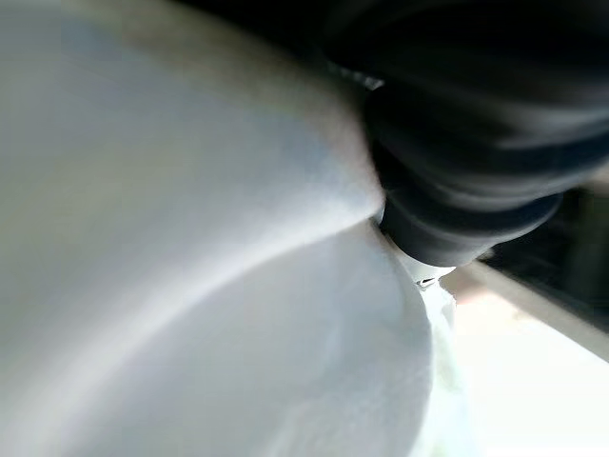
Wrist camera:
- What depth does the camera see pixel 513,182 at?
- I'd estimate 6.6 centimeters.
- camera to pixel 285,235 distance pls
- 8.0 centimeters.
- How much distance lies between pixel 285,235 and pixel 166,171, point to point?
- I'd say 3.2 centimeters.
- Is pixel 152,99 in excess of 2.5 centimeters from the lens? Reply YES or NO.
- YES
